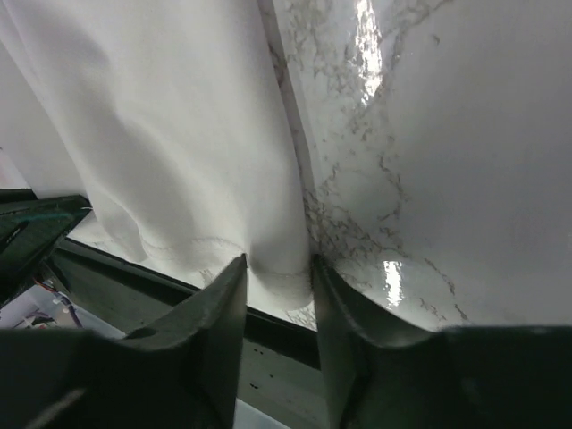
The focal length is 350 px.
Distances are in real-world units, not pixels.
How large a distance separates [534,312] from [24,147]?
0.304 metres

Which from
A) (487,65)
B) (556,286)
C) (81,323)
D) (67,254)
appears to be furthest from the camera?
(81,323)

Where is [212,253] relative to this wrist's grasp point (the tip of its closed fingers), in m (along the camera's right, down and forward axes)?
(-0.035, -0.001, 0.028)

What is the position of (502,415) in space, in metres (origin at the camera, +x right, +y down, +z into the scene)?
(0.019, 0.017, 0.029)

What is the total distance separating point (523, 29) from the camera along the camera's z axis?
0.070 meters

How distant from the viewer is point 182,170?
0.152 metres

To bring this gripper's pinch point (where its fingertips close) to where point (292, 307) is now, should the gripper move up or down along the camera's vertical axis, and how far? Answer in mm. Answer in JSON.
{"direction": "down", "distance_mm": 20}

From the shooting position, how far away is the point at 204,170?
145 millimetres

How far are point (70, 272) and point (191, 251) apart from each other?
31.4cm

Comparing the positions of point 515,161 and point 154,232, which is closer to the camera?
point 515,161

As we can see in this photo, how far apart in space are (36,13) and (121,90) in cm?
4.4

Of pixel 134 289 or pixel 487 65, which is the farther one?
pixel 134 289

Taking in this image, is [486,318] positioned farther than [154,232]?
No

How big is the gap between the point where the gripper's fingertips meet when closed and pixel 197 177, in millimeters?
51

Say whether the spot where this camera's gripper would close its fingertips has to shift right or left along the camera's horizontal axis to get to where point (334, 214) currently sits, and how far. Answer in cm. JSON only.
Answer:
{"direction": "right", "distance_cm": 2.0}

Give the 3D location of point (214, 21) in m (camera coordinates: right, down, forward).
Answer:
(-0.020, -0.055, 0.099)

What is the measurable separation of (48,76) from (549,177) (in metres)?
0.183

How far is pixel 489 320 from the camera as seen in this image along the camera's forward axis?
119 mm

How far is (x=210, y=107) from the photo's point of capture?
4.79 inches

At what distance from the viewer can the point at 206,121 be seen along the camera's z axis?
126 millimetres

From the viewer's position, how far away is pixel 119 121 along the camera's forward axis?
151mm

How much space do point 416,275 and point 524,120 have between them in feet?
0.208

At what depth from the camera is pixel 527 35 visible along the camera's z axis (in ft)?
0.229

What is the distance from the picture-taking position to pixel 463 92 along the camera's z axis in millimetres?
82

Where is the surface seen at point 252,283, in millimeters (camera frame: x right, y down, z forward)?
(-16, 35, 178)

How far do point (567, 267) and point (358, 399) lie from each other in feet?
0.233

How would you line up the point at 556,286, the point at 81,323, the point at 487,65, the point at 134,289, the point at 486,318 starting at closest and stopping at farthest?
the point at 487,65 → the point at 556,286 → the point at 486,318 → the point at 134,289 → the point at 81,323
